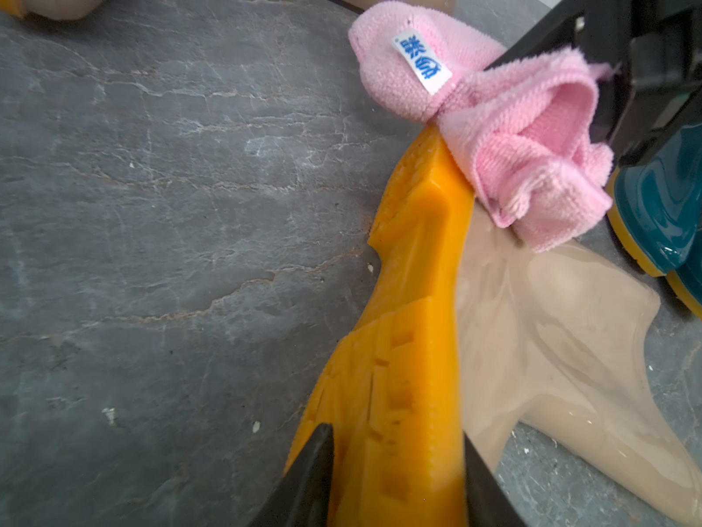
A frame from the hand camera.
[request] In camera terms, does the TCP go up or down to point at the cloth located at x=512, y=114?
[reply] up
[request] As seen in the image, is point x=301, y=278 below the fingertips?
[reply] no
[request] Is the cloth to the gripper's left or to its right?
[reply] right
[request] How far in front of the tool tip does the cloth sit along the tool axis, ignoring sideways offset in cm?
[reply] roughly 6.7 cm
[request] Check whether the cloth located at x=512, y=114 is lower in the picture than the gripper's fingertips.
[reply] no
